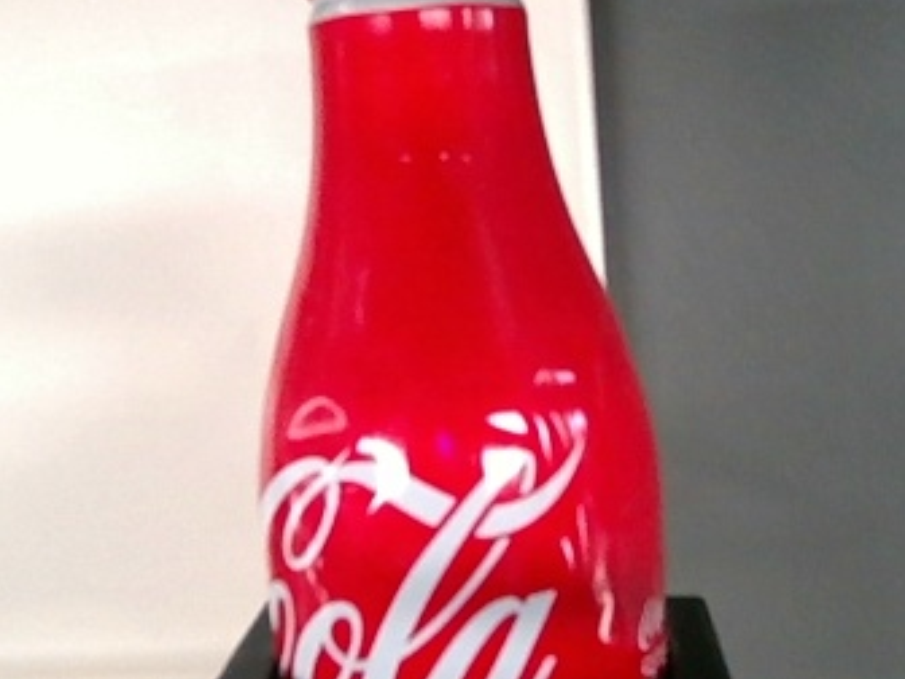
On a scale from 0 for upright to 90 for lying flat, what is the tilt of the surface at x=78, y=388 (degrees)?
88 degrees.
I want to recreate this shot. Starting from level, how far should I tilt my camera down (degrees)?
74 degrees.
